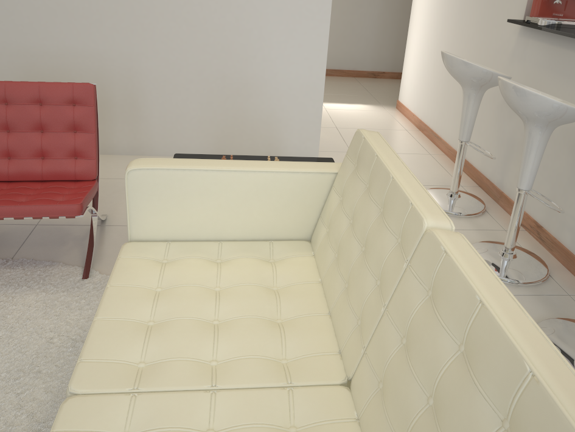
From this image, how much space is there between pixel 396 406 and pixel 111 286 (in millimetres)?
1042

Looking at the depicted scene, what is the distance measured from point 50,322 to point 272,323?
1.13 meters

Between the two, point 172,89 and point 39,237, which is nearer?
point 39,237

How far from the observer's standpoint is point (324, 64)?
13.0 feet

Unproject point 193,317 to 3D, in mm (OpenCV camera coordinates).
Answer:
(-290, 311, 1683)

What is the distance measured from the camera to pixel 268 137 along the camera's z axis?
4.18 m

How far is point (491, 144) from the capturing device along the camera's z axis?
151 inches

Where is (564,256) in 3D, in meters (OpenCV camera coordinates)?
(1.54, 0.23, 3.00)

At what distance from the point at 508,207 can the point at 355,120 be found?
87.3 inches

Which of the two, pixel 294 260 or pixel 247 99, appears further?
pixel 247 99

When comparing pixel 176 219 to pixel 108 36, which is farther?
pixel 108 36

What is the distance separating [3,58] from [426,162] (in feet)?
10.8

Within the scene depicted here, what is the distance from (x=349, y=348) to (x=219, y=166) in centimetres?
85

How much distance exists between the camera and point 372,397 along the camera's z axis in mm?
1314

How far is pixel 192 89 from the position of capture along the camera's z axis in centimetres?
396

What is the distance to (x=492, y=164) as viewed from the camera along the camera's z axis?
383 centimetres

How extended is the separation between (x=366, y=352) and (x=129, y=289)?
32.9 inches

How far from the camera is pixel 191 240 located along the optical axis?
2.11 m

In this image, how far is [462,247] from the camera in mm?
1180

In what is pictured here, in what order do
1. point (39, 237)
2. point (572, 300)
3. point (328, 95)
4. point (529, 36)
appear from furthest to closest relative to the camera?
point (328, 95), point (529, 36), point (39, 237), point (572, 300)

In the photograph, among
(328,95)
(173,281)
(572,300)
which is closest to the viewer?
(173,281)

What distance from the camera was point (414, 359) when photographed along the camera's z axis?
1168 mm

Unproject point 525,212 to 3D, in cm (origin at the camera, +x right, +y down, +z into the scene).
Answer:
(151, -2, 340)
